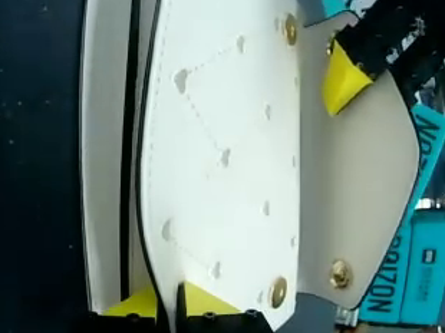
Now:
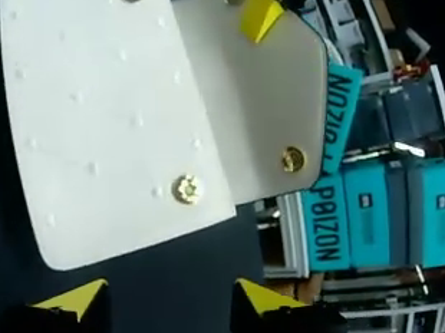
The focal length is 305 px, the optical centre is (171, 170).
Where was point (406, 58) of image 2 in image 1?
out of view
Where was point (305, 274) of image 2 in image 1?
[352, 322]
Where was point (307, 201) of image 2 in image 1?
hidden
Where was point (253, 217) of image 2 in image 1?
hidden
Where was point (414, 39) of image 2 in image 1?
out of view
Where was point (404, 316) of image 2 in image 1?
out of view
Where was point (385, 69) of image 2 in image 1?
out of view
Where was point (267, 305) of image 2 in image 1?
on the gripper
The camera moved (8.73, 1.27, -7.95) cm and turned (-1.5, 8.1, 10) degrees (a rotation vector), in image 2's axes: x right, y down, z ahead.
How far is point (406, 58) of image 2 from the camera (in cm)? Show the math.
In image 1: out of view, so can't triangulate
Depth ≈ 183.7 cm
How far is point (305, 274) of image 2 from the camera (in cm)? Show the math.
In image 1: (352, 322)
Lens distortion: too large to triangulate
Depth ≈ 95.6 cm
